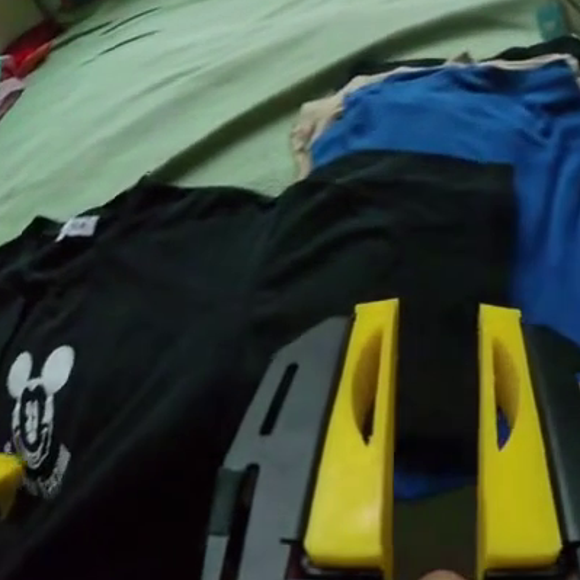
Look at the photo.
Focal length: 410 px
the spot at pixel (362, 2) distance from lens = 609 mm
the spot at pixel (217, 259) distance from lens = 369 mm
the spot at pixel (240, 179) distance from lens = 417 mm
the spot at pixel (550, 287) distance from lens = 216 mm
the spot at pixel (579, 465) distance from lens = 55 mm
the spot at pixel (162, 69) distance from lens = 671 mm
